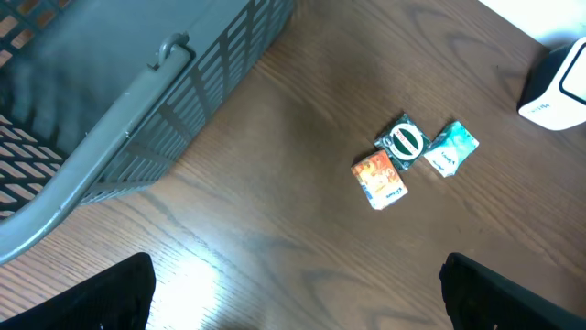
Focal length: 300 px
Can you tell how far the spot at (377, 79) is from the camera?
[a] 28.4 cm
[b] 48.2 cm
b
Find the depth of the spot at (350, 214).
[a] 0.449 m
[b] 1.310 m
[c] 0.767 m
a
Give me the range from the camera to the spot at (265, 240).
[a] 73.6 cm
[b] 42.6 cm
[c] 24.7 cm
b
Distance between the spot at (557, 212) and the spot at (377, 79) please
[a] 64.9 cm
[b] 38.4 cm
b
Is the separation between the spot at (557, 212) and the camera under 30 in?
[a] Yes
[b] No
a
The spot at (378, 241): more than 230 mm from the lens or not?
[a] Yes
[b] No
a
